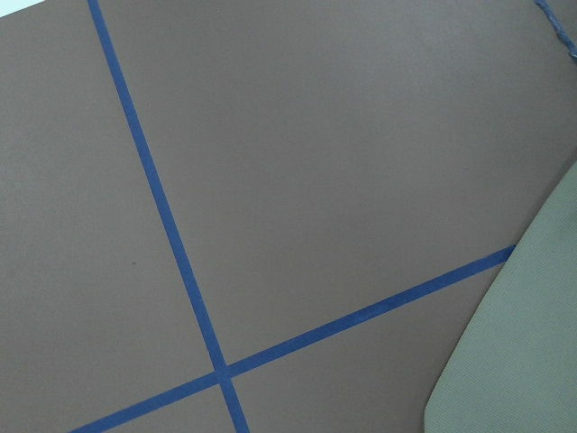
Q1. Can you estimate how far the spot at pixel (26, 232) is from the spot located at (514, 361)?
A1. 422 mm.

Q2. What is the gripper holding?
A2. No gripper can be made out in view, and nothing is seen being held.

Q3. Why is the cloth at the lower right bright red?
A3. It isn't red; it's greyish green.

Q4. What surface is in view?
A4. It is a flat, plain grey-brown surface crossed by straight blue lines.

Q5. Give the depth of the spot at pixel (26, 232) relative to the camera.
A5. 367 mm.

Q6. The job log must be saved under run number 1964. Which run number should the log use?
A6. Run number 1964.

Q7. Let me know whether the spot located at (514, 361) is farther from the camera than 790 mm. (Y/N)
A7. N.

